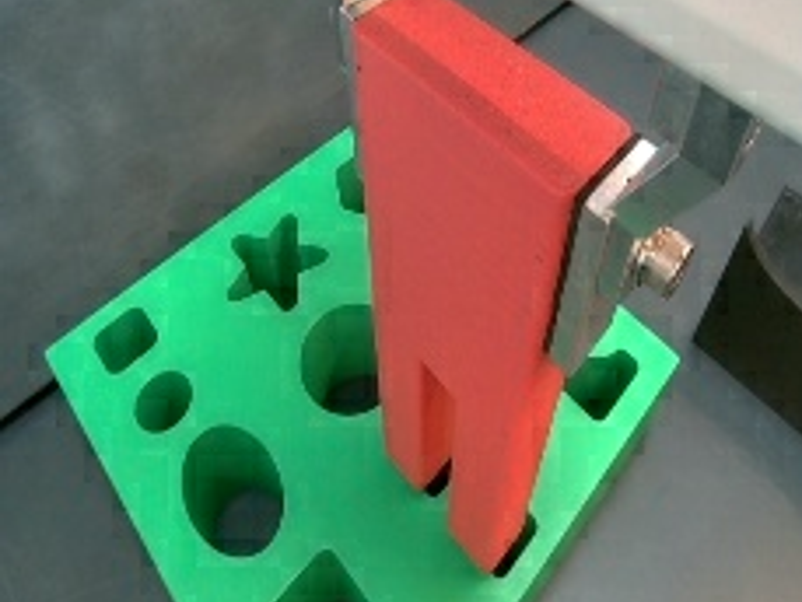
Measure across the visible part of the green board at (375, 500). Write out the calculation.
Physical span: about 24.3 cm
Opposite edges: (95, 316), (528, 600)
Span in the image = sqrt((528 - 95)^2 + (600 - 316)^2) = 518 px
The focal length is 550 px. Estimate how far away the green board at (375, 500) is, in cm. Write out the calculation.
Distance = focal length * physical span / span in the image = 550 * 24.3 / 518 = 25.8 cm
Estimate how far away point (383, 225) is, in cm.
15.8
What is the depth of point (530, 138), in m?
0.112
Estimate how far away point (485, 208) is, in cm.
12.2
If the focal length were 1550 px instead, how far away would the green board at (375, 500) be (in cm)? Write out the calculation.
Distance = focal length * physical span / span in the image = 1550 * 24.3 / 518 = 72.7 cm
